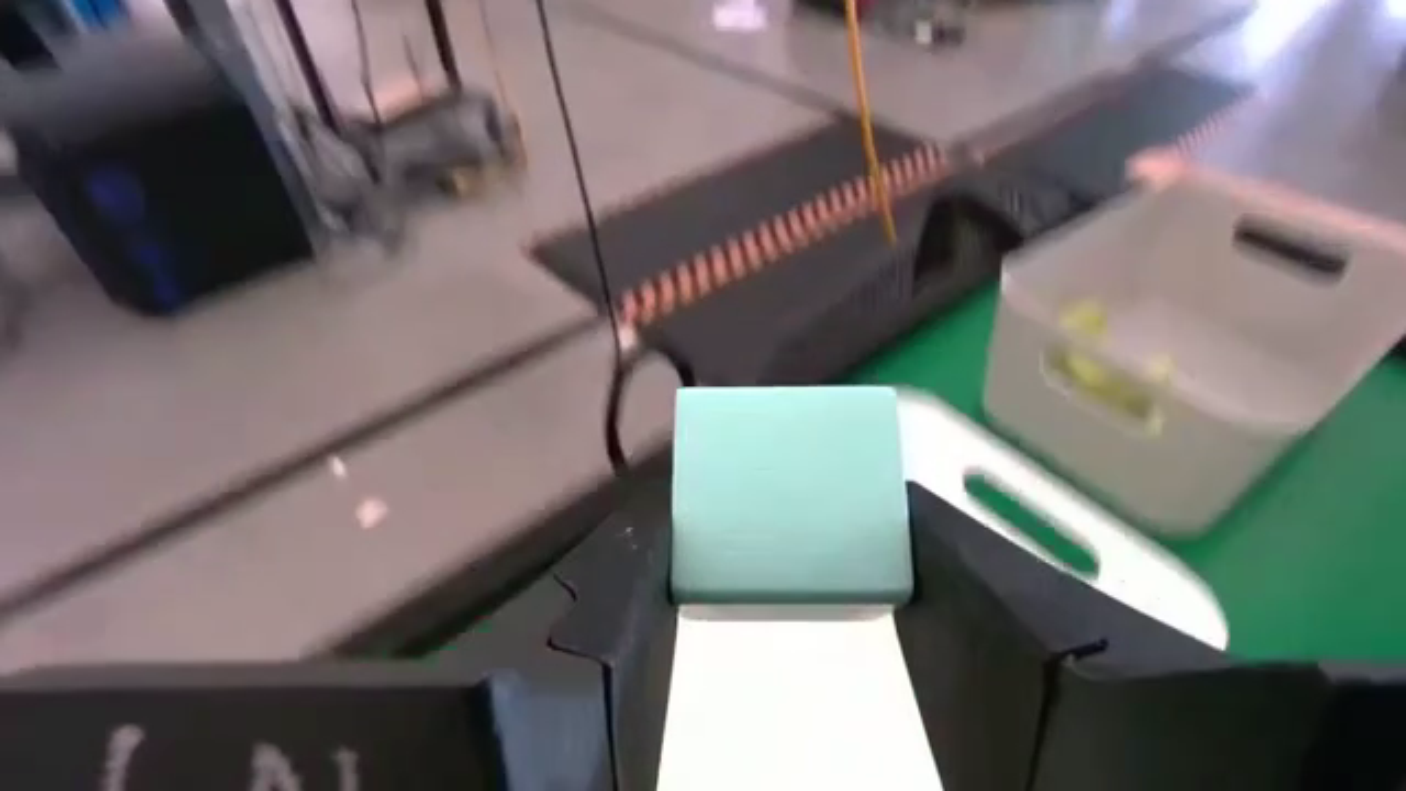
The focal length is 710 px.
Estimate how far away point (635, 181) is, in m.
2.422
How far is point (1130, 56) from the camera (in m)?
3.195
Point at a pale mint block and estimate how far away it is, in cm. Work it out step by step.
Pixel: (791, 495)
Edges: (673, 496), (906, 496)
Size in the image = 906 − 673 = 233 px
Real size ≈ 3.1 cm
Distance = focal length × real size ÷ size in the image = 710 × 3.1 ÷ 233 = 9.4 cm
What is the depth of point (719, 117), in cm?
280.3
